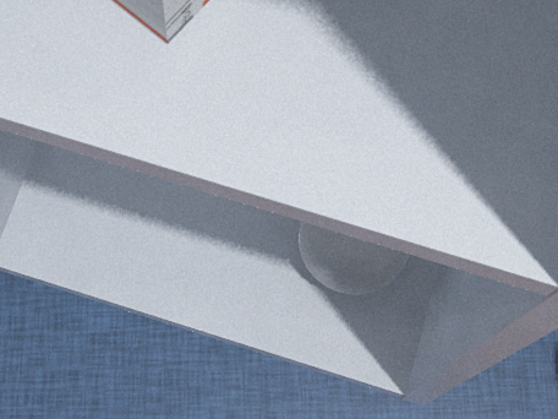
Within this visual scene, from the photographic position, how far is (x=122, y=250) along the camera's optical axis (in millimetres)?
544

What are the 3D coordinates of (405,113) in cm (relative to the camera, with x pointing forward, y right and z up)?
(30.1, 3.7, 2.8)

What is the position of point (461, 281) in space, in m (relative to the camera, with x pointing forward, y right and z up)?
(0.462, 0.082, -0.032)

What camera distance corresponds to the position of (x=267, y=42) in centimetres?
30.5

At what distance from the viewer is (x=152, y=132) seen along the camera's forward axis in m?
0.295

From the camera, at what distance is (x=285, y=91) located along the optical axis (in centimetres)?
30.1

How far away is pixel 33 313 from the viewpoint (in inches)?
21.37

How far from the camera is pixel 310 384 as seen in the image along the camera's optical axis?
54.0 centimetres

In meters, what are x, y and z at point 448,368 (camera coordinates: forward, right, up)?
(0.431, 0.071, -0.066)

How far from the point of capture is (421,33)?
308 mm

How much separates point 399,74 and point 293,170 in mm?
44

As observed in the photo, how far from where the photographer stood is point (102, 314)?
54.5 centimetres

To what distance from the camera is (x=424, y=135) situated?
299 millimetres
